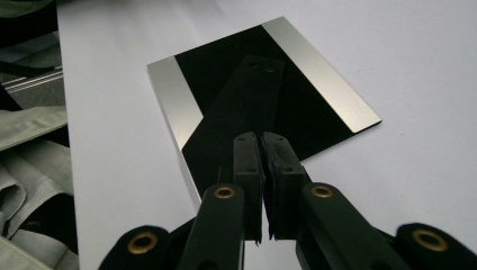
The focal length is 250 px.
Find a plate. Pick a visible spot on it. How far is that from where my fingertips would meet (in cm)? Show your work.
Where the fingertips would meet: pixel (257, 149), depth ≈ 11.2 cm
Plate: pixel (314, 72), depth ≈ 23.2 cm
Forward = object depth − fingertip depth = 23.2 − 11.2 = 12.0 cm
Right of the fingertips ≈ 6.4 cm
Down from the fingertips ≈ -6.6 cm
Total distance = √(forward² + right² + down²) = √(12.0² + 6.4² + (-6.6)²) = 15.1 cm
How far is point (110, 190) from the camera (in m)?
0.184
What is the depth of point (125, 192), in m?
0.183
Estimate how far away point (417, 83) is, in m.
0.220
